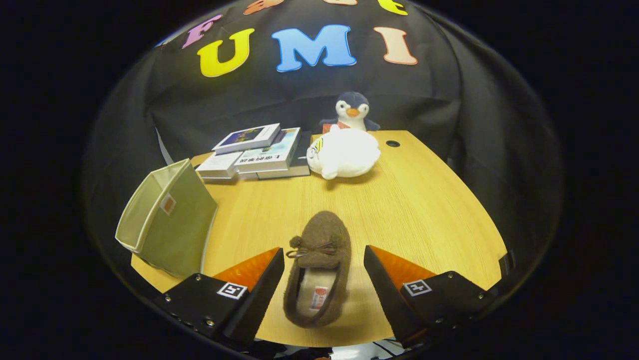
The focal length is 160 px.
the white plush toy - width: 19.0 centimetres
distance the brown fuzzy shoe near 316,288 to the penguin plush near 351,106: 49.4 centimetres
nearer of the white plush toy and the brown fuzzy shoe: The brown fuzzy shoe
